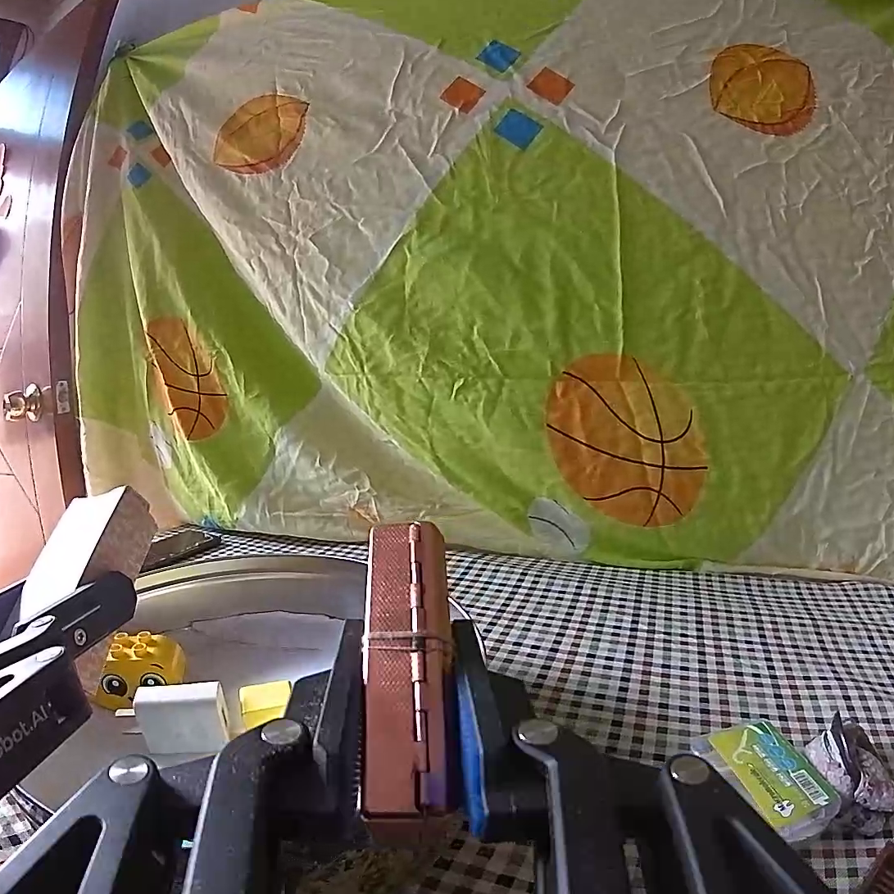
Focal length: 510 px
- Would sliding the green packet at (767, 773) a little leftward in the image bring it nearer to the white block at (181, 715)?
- yes
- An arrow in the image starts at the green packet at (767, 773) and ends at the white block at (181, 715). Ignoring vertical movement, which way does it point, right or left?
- left
